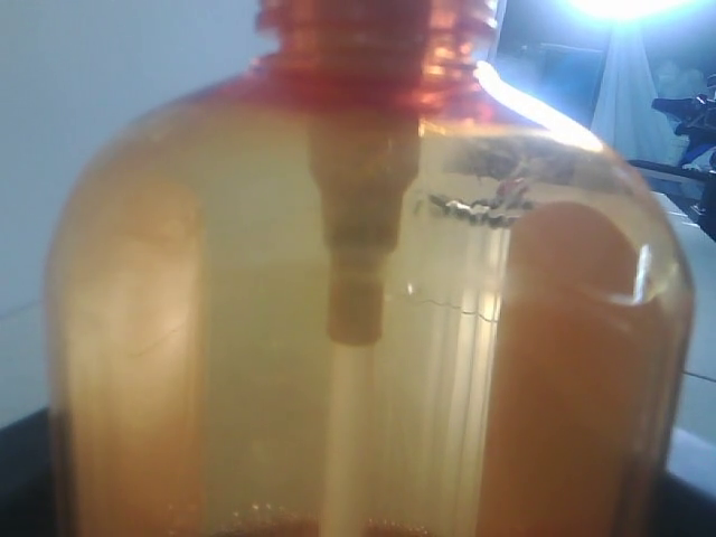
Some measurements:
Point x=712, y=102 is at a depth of 104.8 cm.
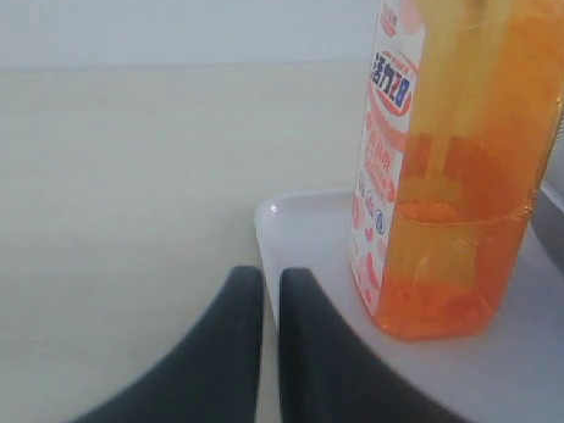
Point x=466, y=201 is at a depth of 29.7 cm.
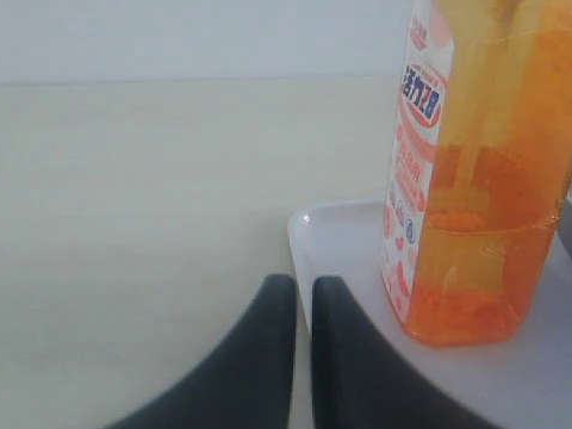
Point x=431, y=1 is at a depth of 25.8 cm.
